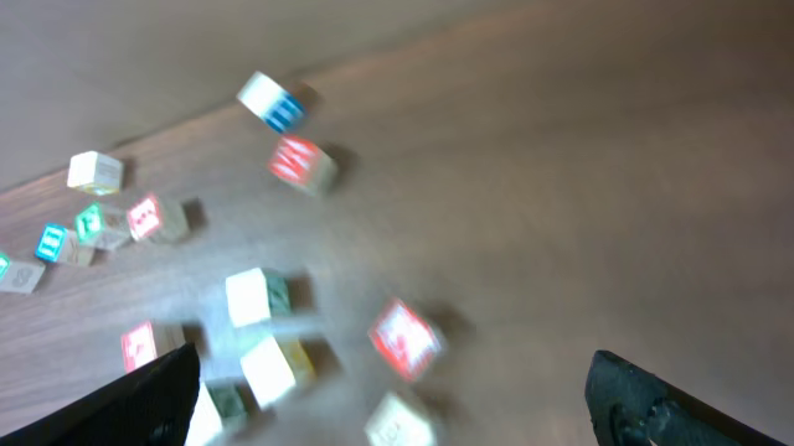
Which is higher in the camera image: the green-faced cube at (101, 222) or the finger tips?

the green-faced cube at (101, 222)

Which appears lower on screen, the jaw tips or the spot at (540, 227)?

the jaw tips

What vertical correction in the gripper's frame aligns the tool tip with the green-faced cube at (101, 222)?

70 mm down

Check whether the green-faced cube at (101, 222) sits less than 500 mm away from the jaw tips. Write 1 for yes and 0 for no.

1

